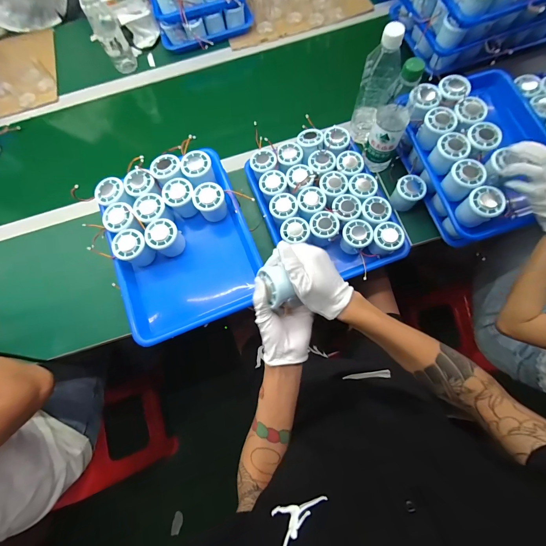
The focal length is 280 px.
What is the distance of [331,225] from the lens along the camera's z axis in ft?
1.792

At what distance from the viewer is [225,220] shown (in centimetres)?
55.9

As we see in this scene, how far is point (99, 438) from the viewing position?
78.2 cm

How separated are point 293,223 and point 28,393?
1.810 ft

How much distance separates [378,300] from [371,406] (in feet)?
1.127

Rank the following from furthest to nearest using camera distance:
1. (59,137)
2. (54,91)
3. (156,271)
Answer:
(59,137) > (54,91) > (156,271)

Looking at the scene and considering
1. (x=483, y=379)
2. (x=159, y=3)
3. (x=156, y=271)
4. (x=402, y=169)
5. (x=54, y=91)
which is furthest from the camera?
(x=54, y=91)

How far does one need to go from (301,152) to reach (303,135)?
0.136 feet

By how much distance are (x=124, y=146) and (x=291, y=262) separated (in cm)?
122.0

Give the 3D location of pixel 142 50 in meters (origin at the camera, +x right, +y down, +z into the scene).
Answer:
(-0.363, -0.620, 0.776)

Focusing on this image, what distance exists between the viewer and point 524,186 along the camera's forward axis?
1.458ft

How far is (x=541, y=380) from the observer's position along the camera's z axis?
0.630m

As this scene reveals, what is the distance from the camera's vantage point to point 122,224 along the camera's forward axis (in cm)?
49.9

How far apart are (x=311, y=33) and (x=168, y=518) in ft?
6.083

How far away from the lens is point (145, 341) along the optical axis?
48.0 cm

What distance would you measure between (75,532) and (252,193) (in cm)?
140.4

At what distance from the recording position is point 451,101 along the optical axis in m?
0.537

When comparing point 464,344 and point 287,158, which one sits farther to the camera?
point 464,344

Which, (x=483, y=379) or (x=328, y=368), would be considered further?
(x=328, y=368)

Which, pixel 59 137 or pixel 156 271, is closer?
pixel 156 271

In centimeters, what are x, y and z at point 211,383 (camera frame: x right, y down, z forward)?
(-20.8, 37.5, 94.3)

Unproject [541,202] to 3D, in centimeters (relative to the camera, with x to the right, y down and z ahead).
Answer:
(43.5, -11.4, 45.2)

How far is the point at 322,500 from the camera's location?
9.89 inches
